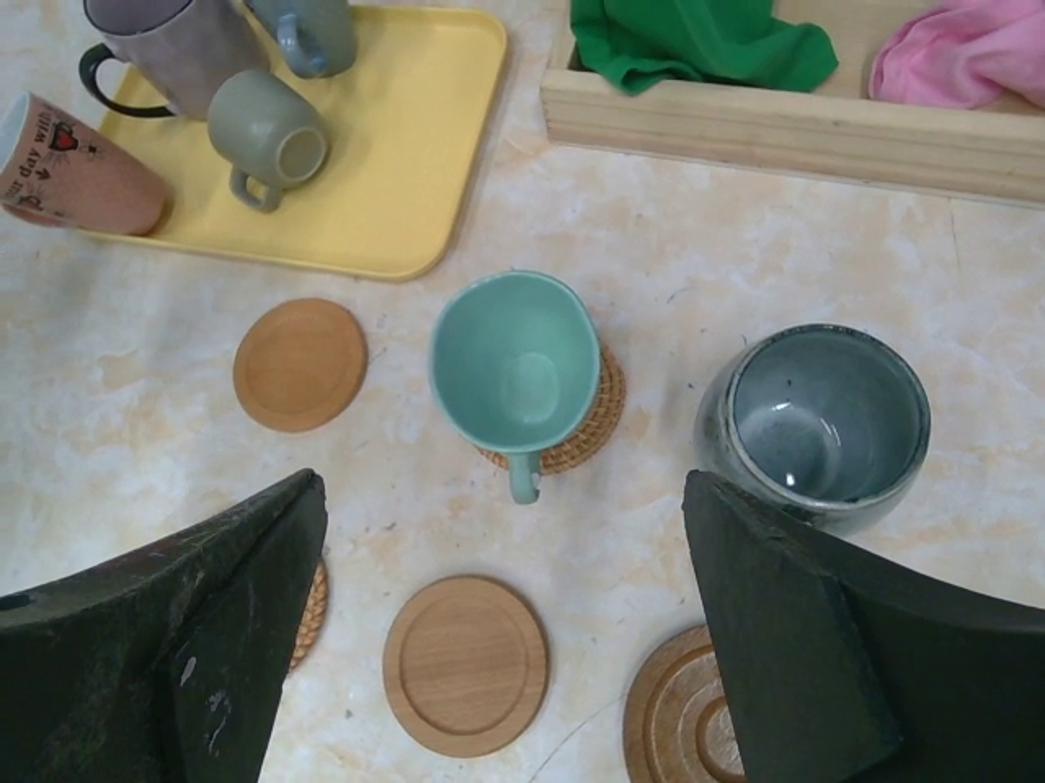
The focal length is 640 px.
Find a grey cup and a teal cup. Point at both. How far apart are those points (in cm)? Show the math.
Grey cup: pixel (263, 126), depth ≈ 40.3 cm
Teal cup: pixel (513, 362), depth ≈ 37.3 cm
Difference across the image ≈ 22.0 cm
Depth difference = 40.3 - 37.3 = 3.0 cm
Distance = √(difference across the image² + depth difference²) = √(22.0² + 3.0²) = 22.2 cm
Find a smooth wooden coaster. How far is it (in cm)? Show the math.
Location: (466, 651)
Edge pixels: (384, 667), (547, 667)
Apparent span = 547 - 384 = 163 px
Actual span ≈ 8.8 cm
Depth = focal length · actual span / apparent span = 640 · 8.8 / 163 = 34.6 cm
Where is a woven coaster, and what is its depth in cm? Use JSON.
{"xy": [600, 431], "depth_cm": 36.2}
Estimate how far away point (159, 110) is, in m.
0.468
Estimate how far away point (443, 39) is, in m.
0.474
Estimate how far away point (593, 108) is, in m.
0.391
